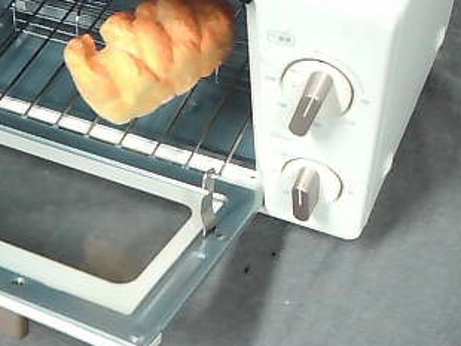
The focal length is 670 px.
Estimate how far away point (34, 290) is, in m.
0.362
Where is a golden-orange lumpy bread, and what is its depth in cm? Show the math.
Location: (152, 55)
Edge pixels: (132, 12), (179, 95)
Span in pixels = sqrt((179 - 132)^2 + (95 - 12)^2) = 95 px
Real span: about 5.4 cm
Depth = focal length * real span / span in pixels = 670 * 5.4 / 95 = 38.1 cm
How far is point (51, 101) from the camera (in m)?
0.511
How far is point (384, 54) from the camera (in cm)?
29.7
